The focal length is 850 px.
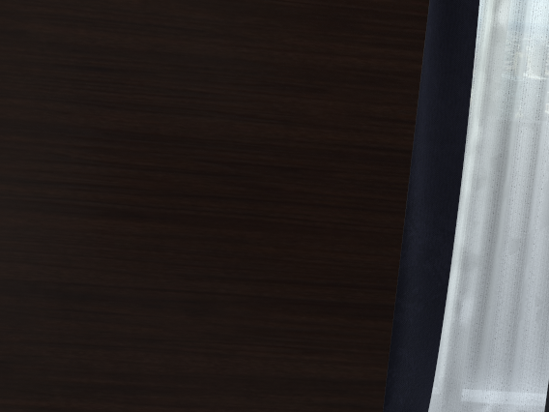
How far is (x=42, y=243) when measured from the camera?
1468mm

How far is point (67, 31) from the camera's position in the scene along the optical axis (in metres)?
1.41

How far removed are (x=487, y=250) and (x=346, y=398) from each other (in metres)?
1.85

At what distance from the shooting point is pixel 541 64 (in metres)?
3.16

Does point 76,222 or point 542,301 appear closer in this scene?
point 76,222

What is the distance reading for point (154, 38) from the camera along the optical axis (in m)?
1.41

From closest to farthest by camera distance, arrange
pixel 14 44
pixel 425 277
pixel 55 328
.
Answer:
pixel 14 44 → pixel 55 328 → pixel 425 277

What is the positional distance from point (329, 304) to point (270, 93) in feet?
1.26

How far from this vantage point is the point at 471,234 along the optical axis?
3.31 metres

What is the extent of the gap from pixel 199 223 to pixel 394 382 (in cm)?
200

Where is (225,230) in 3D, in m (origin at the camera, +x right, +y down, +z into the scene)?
(-0.08, 0.04, 1.48)

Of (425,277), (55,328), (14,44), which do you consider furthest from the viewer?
(425,277)

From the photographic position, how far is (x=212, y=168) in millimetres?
1459

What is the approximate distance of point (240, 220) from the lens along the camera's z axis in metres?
1.48

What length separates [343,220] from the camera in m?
1.49

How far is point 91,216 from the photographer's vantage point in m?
1.46

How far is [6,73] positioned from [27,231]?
27 centimetres

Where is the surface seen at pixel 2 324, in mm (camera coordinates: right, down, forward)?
(-462, 200, 1489)

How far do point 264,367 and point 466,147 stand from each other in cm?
189

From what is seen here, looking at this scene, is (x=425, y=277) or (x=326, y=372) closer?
(x=326, y=372)

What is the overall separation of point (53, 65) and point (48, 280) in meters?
0.37

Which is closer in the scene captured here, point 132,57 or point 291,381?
point 132,57

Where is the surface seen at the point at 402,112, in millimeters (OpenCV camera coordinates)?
(221, -161, 1457)
